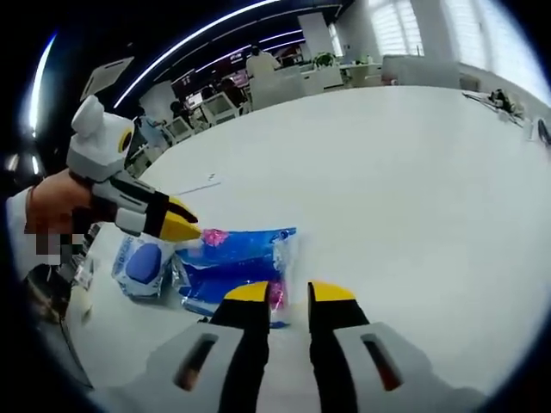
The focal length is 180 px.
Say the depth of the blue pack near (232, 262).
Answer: 15.2 cm
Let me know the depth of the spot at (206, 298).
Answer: 15.4 cm
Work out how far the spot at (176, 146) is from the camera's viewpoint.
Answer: 87.7 cm
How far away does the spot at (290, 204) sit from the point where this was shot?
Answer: 23.7 cm
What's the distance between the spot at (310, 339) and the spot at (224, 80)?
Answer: 315.9 cm
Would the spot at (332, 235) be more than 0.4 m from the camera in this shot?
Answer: Nope
